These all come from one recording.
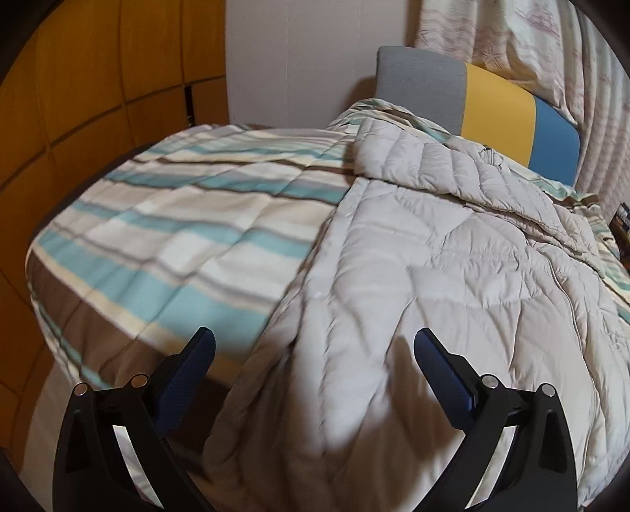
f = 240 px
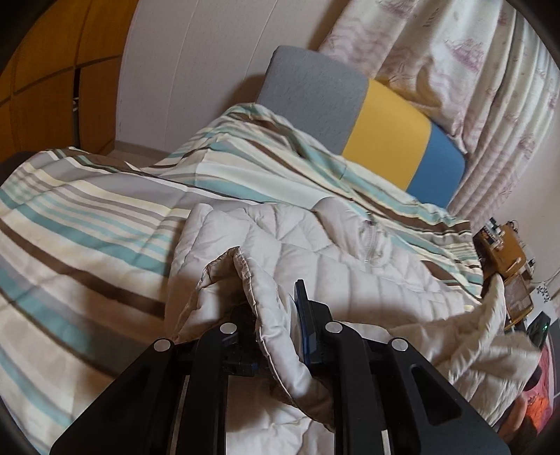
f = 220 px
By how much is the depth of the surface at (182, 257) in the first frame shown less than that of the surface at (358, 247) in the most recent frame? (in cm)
11.2
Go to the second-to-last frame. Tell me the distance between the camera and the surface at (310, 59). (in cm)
97.0
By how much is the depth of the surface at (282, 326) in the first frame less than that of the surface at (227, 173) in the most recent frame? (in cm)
28.7
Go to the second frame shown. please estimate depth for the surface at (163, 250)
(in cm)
23.6
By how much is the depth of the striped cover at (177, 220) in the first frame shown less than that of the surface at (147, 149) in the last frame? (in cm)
86.6
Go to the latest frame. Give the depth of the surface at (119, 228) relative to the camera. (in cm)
22.5
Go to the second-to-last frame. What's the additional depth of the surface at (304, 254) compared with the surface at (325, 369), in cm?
10.7
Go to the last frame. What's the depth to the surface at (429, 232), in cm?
82.5
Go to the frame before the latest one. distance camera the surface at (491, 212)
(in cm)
23.5
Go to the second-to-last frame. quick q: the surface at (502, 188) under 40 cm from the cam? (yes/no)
yes
